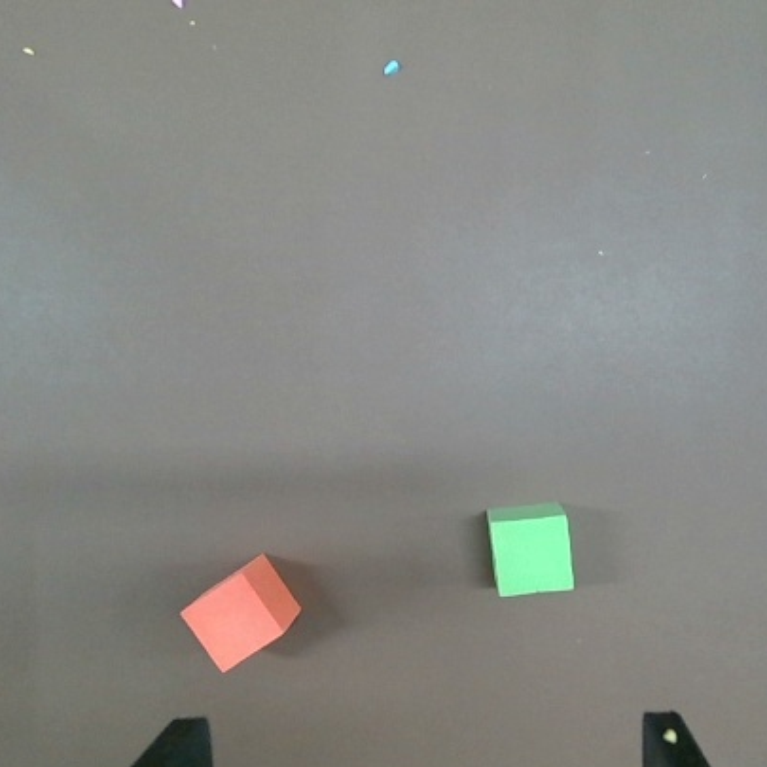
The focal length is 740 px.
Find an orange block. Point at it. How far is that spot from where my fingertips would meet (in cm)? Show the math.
Where the fingertips would meet: at (429, 724), depth: about 16.4 cm
Orange block: at (241, 612), depth: about 57.6 cm
Ahead = object depth - fingertip depth = 57.6 - 16.4 = 41.2 cm
Right of the fingertips: about -17.6 cm
Down from the fingertips: about 6.3 cm
Total distance = sqrt(ahead^2 + right^2 + down^2) = sqrt(41.2^2 + (-17.6)^2 + 6.3^2) = 45.2 cm
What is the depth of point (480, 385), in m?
0.606
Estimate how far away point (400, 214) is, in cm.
59.0
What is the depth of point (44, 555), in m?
0.628
